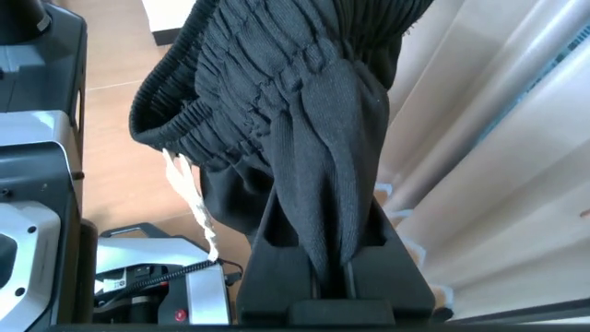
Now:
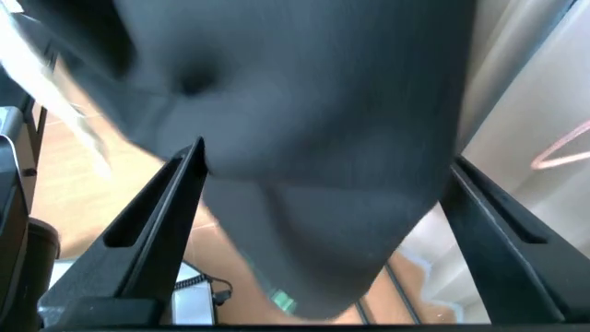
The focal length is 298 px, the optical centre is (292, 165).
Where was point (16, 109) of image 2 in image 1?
[61, 114]
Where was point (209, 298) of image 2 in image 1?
[222, 280]
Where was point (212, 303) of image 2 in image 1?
[225, 284]
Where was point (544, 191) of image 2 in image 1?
[548, 196]
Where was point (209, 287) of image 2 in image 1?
[222, 269]
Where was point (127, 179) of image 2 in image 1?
[132, 158]
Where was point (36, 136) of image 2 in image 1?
[78, 135]
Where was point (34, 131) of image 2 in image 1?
[77, 131]
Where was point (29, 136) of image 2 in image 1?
[75, 139]
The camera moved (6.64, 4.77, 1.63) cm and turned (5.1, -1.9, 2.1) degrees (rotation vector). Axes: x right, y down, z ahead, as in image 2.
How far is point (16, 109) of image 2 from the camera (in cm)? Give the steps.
In image 1: (61, 114)
Lens distortion: too large to triangulate
Depth by eye ~ 36.4 cm
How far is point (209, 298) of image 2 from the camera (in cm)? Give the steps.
In image 1: (222, 280)
Lens distortion: small
Without the rotation = (222, 280) rotated by (-5.1, 1.9, -2.1) degrees = (235, 313)
Parallax in x = 235 - 209 = 26 px
Pixels from centre = 235 - 292 = -57 px
Depth = (focal length * move right - pixels from centre * move ahead) / parallax = (298 * 6.64 - (-57) * 1.63) / 26 = (1978.72 - (-92.91)) / 26 = 2071.63 / 26 = 79.7 cm
